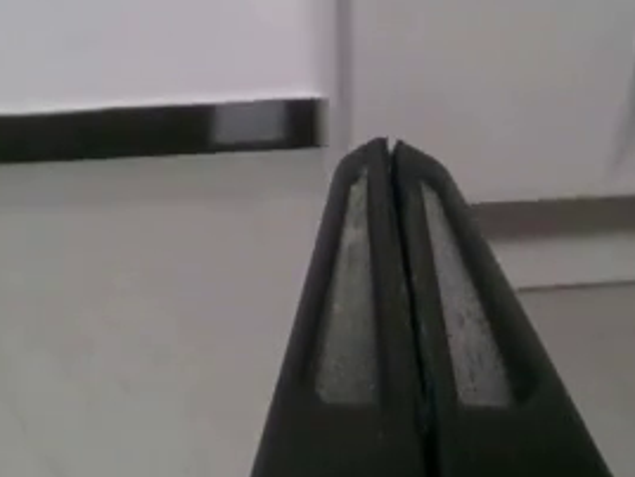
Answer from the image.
the spot at pixel (406, 115) depth (from camera) (millimetres):
599
the spot at pixel (484, 193) z-depth (millimetres):
663
distance from camera to the spot at pixel (593, 376) (millimetres):
713
depth difference (the spot at pixel (157, 361) farther than the spot at pixel (501, 15)) (millimetres):
186
the spot at pixel (593, 376) distance from the spot at pixel (484, 193) (millimetres):
204
camera depth of the spot at pixel (209, 143) (millimetres):
903
the spot at pixel (36, 428) z distance from camera (millimetres):
686
